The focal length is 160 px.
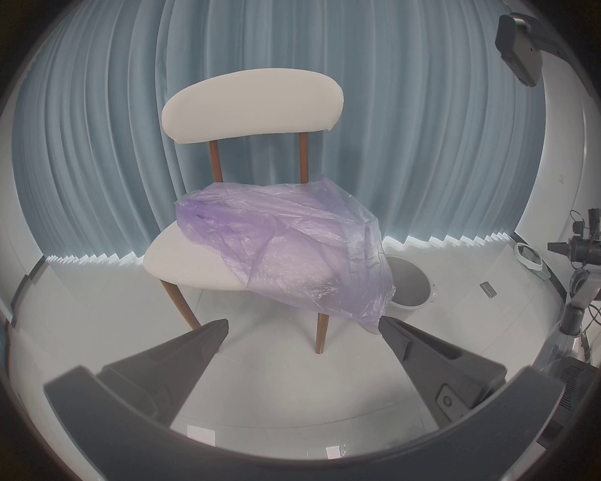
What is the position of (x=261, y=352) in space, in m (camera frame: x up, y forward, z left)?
(-0.397, 0.500, 0.139)

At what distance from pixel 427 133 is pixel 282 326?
1.111 meters

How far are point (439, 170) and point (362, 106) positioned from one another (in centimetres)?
60.1

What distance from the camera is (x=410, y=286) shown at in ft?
1.722

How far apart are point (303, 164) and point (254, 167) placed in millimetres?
258

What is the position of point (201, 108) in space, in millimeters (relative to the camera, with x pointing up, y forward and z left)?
(333, 293, 249)

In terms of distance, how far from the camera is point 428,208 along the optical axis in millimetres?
843

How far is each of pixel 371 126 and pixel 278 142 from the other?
38.5cm

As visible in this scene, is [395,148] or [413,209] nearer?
[395,148]

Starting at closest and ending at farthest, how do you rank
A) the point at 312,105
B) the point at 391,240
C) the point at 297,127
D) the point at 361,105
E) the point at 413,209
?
the point at 312,105
the point at 297,127
the point at 361,105
the point at 413,209
the point at 391,240

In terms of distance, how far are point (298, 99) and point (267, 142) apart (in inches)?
9.96

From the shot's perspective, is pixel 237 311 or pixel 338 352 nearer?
pixel 338 352

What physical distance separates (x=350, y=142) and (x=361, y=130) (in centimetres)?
7.2

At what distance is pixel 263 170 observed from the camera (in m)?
0.632

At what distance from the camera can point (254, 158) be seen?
627 millimetres

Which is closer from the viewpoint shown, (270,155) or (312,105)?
(312,105)

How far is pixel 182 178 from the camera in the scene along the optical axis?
1.906 ft

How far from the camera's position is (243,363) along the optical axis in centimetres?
46.1

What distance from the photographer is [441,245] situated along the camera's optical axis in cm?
96.7

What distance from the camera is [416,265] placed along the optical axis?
0.503 meters

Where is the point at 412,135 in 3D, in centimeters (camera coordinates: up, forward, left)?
(45.7, 53.5, -48.7)

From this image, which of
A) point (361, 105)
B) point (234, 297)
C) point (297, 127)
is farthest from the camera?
point (234, 297)

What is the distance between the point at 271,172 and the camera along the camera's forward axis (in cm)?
61.1
